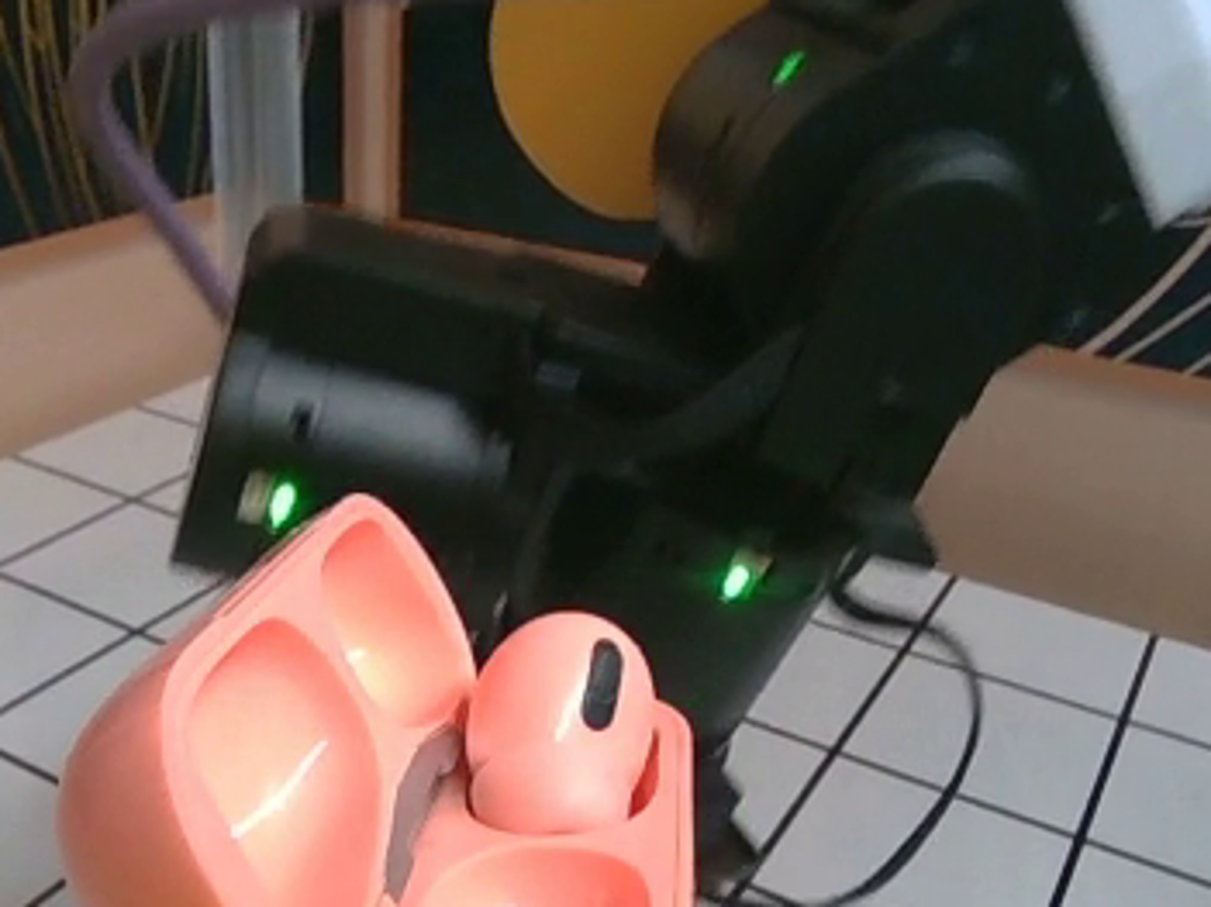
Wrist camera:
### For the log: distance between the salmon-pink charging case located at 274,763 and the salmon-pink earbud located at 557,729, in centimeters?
2.4 cm

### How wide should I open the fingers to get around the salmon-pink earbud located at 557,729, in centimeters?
1.5 cm

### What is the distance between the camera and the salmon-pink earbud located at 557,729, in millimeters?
103 mm

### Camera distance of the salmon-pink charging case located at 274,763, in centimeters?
8.9 cm

